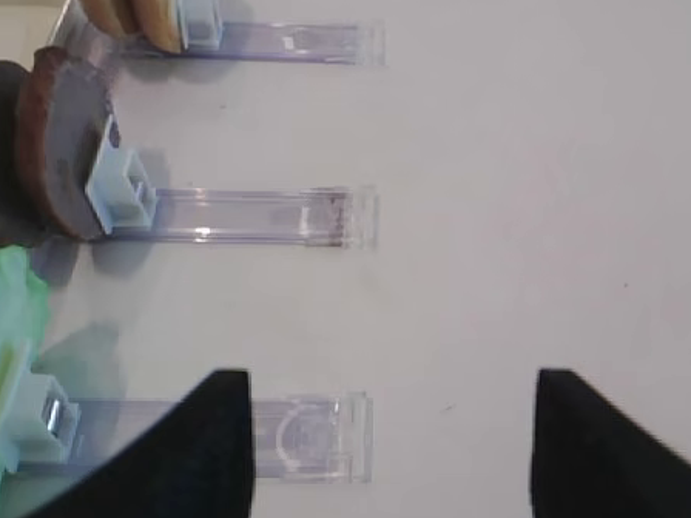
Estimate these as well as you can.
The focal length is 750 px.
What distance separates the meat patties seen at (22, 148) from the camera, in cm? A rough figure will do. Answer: ~30 cm
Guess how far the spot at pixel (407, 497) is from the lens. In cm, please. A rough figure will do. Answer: ~29 cm
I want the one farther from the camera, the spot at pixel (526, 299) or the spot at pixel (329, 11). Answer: the spot at pixel (329, 11)
